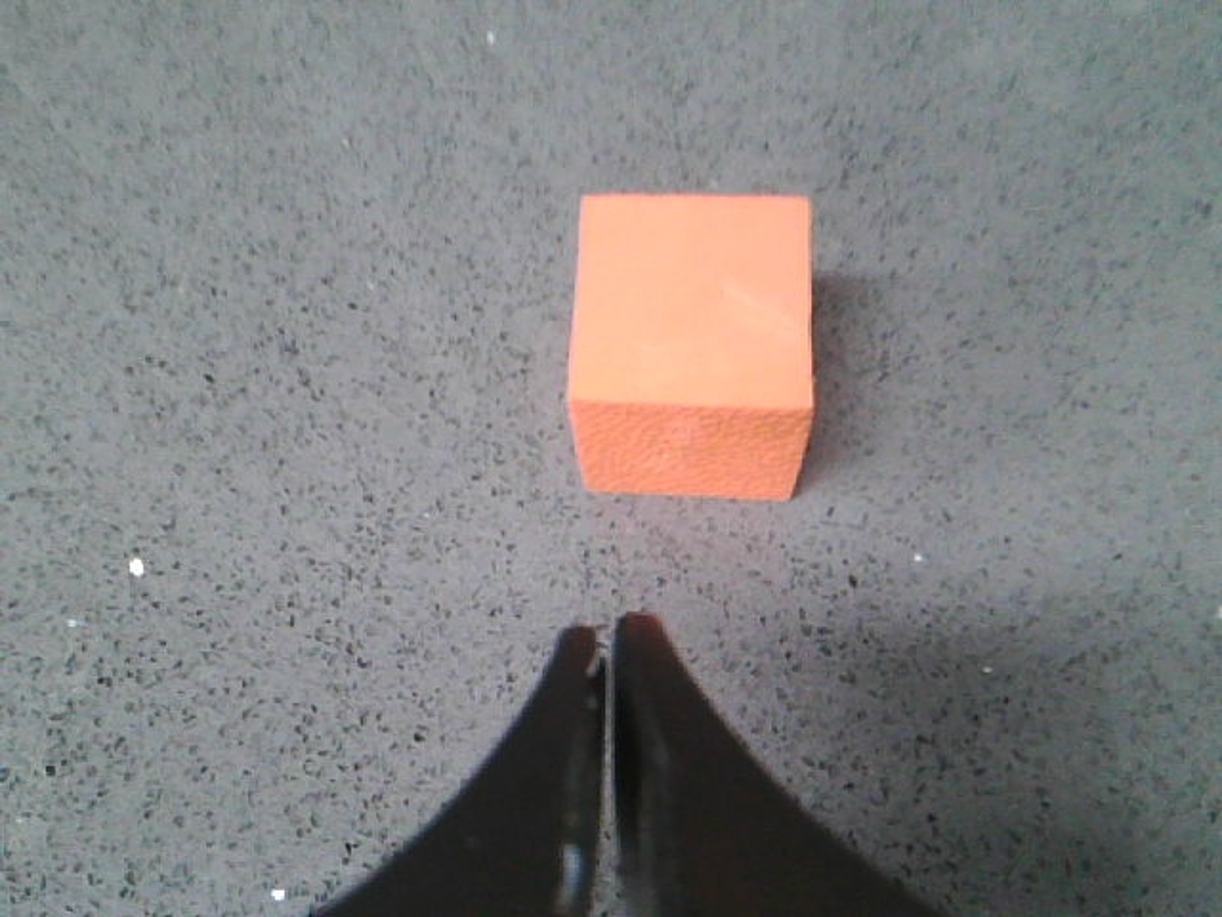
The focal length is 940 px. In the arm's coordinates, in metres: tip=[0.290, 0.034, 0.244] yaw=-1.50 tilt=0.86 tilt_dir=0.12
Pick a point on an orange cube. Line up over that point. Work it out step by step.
Orange cube: pixel (690, 348)
Spot straight below the gripper: (664, 823)
Offset right in the image: about 0.013 m
Offset up in the image: about 0.098 m
Image right, in the arm's axes = (cos(yaw), sin(yaw)) = (cos(-1.50), sin(-1.50)) = (0.071, -0.997)
Image up, in the arm's axes = (-sin(yaw), cos(yaw)) = (0.997, 0.071)
Move = offset right * image right + offset up * image up = 0.013 * (0.071, -0.997) + 0.098 * (0.997, 0.071) = (0.099, -0.006) m
Target = tip + move = (0.290, 0.034) + (0.099, -0.006) = (0.389, 0.028) m
Distance to move = sqrt(0.099^2 + (-0.006)^2) = 0.099 m
Lined up before moving (within 0.02 m)? 0.099 >= 0.02, so no
